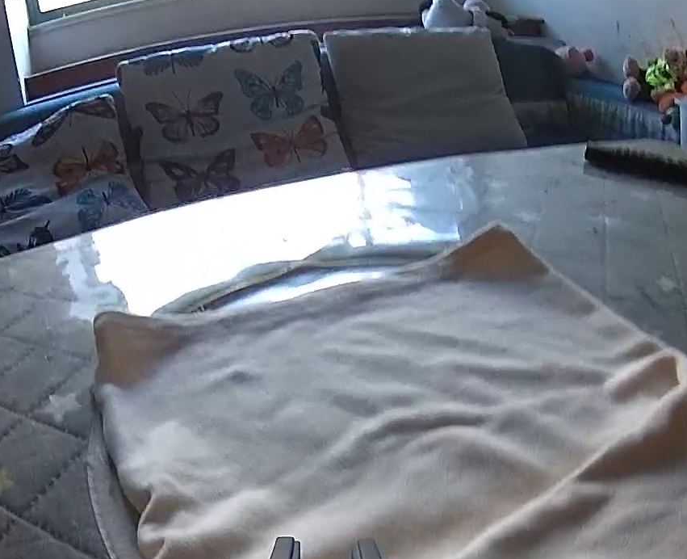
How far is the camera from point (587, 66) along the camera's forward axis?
7.075 ft

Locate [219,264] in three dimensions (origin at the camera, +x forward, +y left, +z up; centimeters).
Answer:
(44.0, 9.1, 1.3)

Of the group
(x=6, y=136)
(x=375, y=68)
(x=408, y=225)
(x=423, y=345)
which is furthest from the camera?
(x=375, y=68)

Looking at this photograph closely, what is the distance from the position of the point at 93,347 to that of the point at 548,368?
0.265m

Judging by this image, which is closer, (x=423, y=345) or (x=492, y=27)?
(x=423, y=345)

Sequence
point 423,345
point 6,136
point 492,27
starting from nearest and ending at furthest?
point 423,345 → point 6,136 → point 492,27

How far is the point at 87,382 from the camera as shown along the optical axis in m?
0.314

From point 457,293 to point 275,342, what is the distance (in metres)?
0.119

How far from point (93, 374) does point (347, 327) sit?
0.149 meters

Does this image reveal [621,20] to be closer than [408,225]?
No

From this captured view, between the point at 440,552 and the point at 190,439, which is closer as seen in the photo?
the point at 440,552

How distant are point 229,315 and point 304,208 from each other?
19.8 centimetres

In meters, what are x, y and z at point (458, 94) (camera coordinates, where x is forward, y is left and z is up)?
(1.923, -0.380, 0.630)

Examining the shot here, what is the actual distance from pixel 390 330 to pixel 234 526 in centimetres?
16.1

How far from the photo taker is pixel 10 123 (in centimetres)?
159.0

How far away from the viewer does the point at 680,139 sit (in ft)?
5.326

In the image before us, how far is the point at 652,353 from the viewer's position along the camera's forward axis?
0.289 meters

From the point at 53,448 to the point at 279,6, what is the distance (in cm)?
256.3

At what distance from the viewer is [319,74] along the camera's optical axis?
1803mm

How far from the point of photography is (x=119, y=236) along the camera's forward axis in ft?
1.713

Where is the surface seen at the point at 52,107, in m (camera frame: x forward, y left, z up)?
(1.633, 0.862, 0.561)

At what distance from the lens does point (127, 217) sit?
1.523 metres

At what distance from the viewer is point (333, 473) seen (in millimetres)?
239
